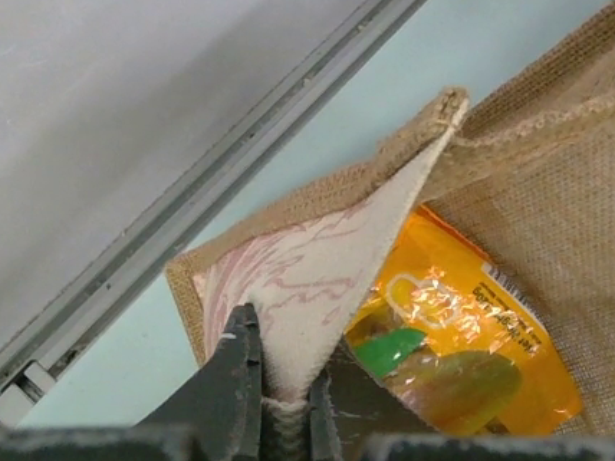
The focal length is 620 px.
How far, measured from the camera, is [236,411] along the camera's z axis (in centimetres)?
8.5

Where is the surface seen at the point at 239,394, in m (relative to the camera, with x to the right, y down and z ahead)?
(-0.010, 0.025, 0.092)

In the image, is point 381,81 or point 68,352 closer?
point 68,352

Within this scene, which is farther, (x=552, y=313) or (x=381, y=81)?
(x=381, y=81)

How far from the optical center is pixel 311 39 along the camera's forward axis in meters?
0.541

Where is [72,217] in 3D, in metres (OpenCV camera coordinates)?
(-0.158, -0.009, 0.414)

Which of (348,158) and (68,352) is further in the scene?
(348,158)

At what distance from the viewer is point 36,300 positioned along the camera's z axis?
0.432m

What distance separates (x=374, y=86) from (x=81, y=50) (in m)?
0.234

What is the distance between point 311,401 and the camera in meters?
0.090

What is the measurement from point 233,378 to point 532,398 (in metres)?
0.235

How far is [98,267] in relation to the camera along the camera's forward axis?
1.501 feet

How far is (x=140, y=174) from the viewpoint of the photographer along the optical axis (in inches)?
17.66

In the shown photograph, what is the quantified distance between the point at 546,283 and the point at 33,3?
0.280 meters

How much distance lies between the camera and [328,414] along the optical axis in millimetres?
84

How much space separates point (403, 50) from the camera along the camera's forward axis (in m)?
0.507

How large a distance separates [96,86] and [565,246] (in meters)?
0.270

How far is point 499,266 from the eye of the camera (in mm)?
309

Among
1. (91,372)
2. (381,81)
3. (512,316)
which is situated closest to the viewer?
(512,316)

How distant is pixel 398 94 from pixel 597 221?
0.251 m

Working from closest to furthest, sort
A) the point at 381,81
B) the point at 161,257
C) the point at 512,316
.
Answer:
the point at 512,316, the point at 161,257, the point at 381,81

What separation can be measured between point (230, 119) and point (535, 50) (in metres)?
0.255

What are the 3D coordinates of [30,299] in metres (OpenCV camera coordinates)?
(-0.194, 0.048, 0.428)
